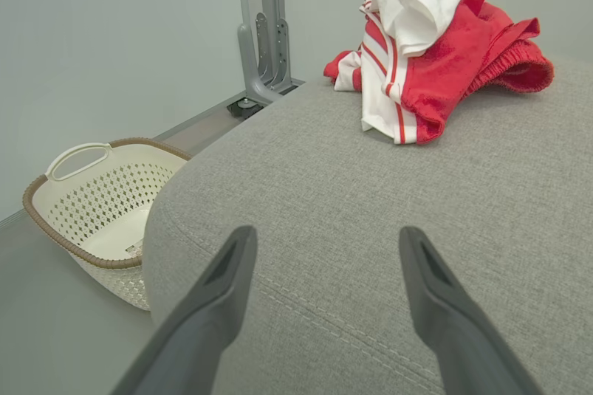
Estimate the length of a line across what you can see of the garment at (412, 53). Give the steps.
Physical span ≈ 16.7 cm
Endpoints: (336, 89), (503, 12)
Apparent span = √((503 - 336)² + (89 - 12)²) = 184 px
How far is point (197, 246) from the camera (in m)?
0.25
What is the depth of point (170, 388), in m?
0.06
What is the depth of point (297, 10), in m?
0.94
